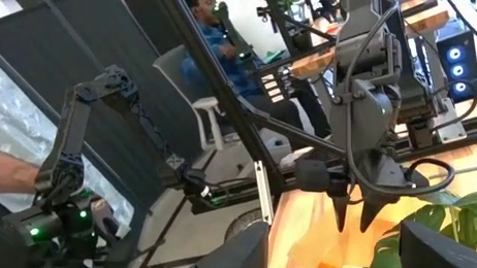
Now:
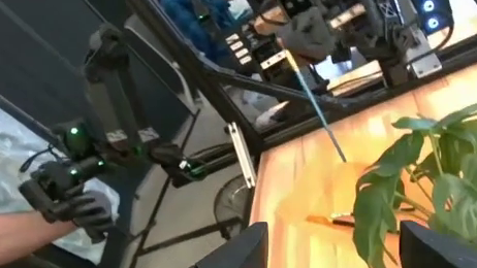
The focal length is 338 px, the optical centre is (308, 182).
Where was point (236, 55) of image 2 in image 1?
[269, 93]
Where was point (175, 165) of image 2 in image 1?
[197, 192]
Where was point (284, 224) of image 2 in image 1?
[295, 266]
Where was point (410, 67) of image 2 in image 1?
[436, 132]
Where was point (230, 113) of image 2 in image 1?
[258, 152]
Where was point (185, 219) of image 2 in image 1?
[193, 242]
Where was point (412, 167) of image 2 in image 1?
hidden
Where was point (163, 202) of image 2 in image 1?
[174, 222]
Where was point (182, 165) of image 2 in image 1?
[204, 192]
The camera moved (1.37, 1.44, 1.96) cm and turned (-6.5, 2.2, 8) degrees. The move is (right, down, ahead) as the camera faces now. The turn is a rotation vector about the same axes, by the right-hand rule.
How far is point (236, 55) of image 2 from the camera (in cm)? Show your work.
In image 1: (269, 93)
Lens distortion: small
Without the rotation = (269, 93) rotated by (6.5, -2.2, -8) degrees = (239, 58)
Disparity in x = 239 - 236 = 3 px, too small to triangulate
Depth: about 184.8 cm
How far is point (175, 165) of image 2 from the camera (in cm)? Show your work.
In image 1: (197, 192)
Lens distortion: small
Without the rotation = (197, 192) rotated by (6.5, -2.2, -8) degrees = (182, 170)
Disparity in x = 182 - 175 = 7 px, too small to triangulate
Depth: about 88.1 cm
